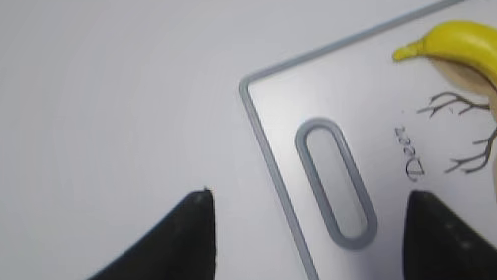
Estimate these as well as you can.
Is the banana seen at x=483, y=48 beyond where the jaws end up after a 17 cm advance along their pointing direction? Yes
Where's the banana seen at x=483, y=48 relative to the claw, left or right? Right
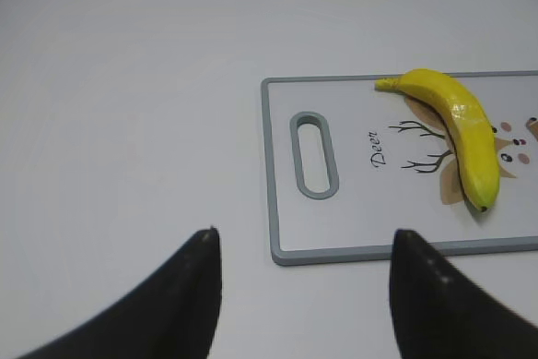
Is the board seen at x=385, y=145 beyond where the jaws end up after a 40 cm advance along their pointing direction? No
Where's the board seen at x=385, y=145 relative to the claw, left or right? Right
